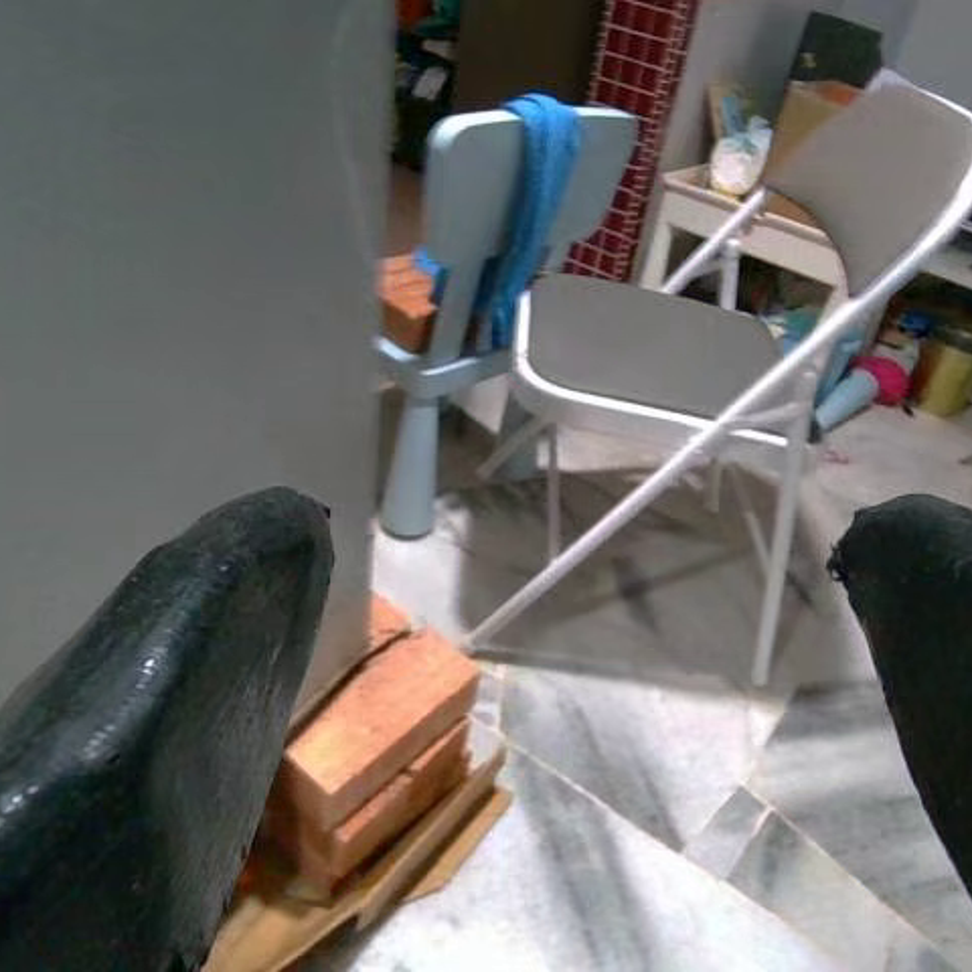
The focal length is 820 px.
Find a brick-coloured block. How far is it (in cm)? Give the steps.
Pixel: (410, 689)
Opposite edges: (287, 801), (459, 650)
Apparent size = √((459 − 287)² + (801 − 650)²) = 229 px
Real size ≈ 22.2 cm
Distance from the camera = focal length × real size ÷ apparent size = 820 × 22.2 ÷ 229 = 79.5 cm
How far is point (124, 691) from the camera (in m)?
0.060
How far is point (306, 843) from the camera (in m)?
0.807
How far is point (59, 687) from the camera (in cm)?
6.1
